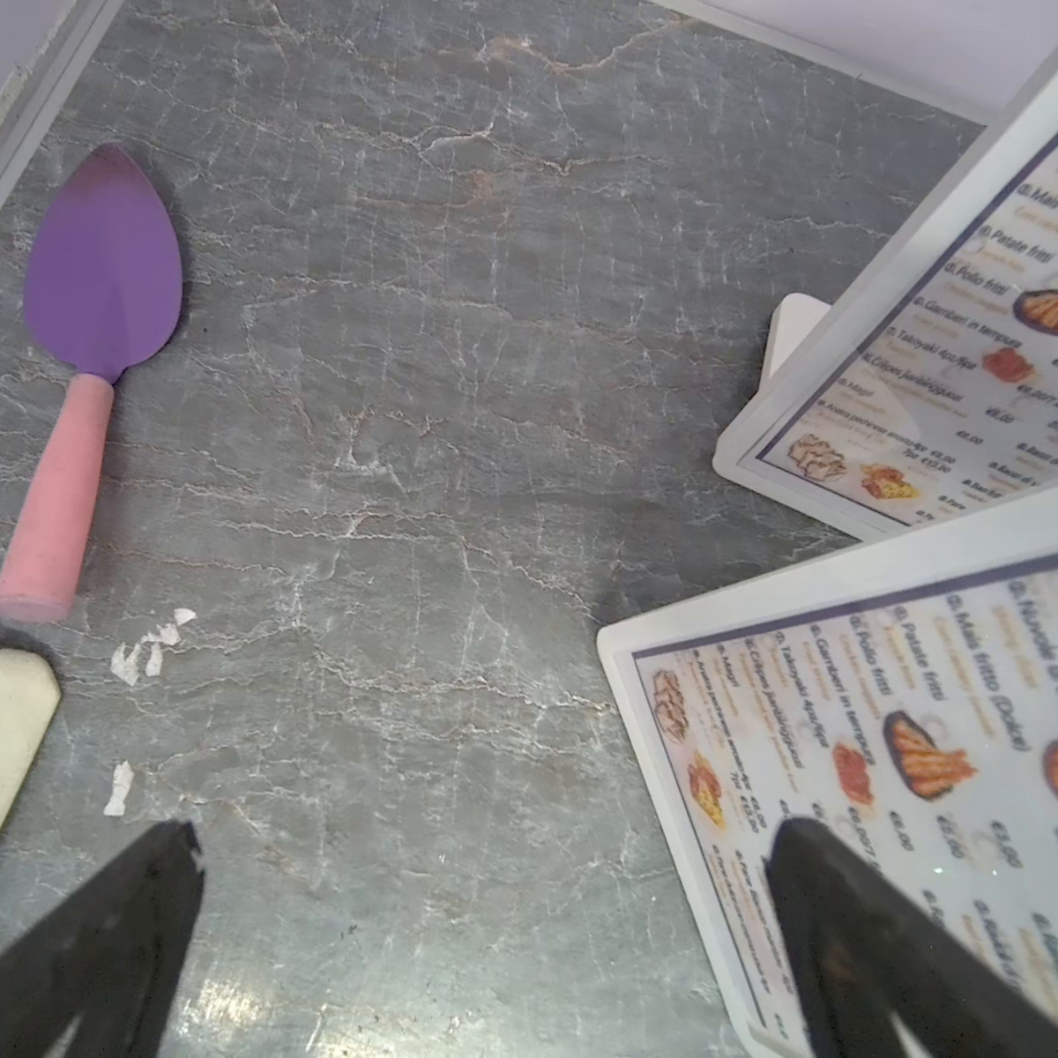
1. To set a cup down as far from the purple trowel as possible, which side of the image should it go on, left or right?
right
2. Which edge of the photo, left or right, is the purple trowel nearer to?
left
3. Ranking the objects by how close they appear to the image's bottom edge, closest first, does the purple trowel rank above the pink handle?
no
